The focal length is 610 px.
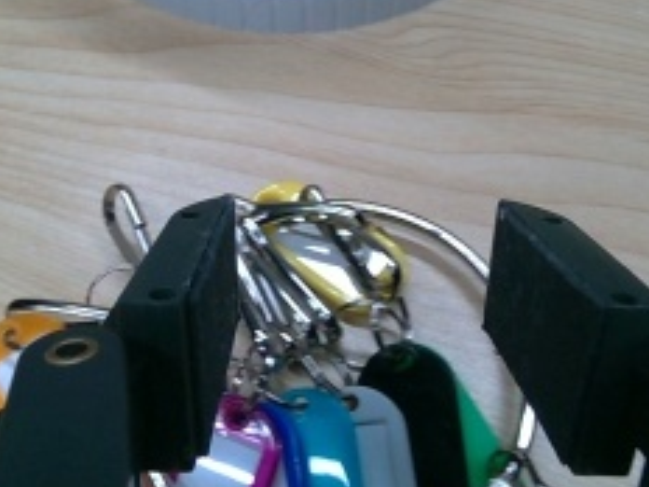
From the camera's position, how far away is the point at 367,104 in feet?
0.60

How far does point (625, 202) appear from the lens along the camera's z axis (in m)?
0.17

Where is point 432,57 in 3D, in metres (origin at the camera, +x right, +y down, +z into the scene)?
(0.035, -0.060, 0.194)

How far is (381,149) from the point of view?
0.17 metres

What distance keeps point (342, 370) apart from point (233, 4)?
123 millimetres

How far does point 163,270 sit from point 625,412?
0.203 ft

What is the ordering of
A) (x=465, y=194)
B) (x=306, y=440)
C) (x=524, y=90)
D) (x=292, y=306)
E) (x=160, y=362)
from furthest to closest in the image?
(x=524, y=90)
(x=465, y=194)
(x=292, y=306)
(x=306, y=440)
(x=160, y=362)

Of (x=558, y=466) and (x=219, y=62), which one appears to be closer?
(x=558, y=466)

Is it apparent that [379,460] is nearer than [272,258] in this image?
Yes

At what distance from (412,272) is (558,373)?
2.89 inches

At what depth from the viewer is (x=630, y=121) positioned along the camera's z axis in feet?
0.60

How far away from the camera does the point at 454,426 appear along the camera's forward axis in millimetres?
125

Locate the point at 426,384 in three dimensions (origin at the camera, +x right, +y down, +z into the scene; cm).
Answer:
(2.2, 3.0, 13.0)

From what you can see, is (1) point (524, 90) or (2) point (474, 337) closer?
(2) point (474, 337)

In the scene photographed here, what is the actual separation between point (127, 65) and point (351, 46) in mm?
72

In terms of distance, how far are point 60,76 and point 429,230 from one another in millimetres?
125

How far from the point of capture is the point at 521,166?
17.3cm

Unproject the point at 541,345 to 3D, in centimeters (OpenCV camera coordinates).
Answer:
(3.1, 1.4, 8.7)

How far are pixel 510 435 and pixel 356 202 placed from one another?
6.8cm

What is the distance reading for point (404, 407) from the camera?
0.13m

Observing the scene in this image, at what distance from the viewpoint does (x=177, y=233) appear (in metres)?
0.09

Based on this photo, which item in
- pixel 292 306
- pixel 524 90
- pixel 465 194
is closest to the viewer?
pixel 292 306

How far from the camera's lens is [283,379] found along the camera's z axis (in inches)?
5.38
